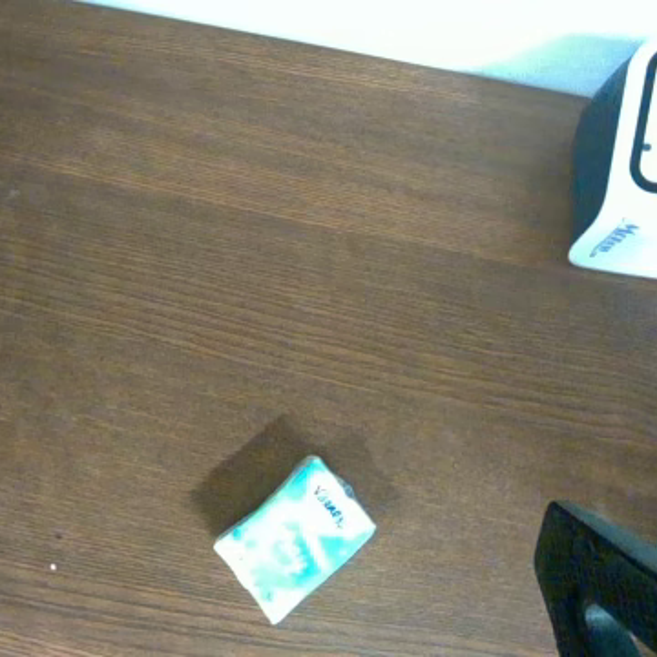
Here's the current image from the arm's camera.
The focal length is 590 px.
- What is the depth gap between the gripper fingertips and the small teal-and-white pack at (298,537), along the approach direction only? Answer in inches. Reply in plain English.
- Ignoring sideways offset, the small teal-and-white pack at (298,537) is ahead of the fingertips along the gripper's axis by 6.5 inches.
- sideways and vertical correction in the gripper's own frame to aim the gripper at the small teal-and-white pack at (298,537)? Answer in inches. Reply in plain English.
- The sideways and vertical offset from the gripper's axis to the small teal-and-white pack at (298,537) is 1.0 inches to the right and 6.6 inches down.
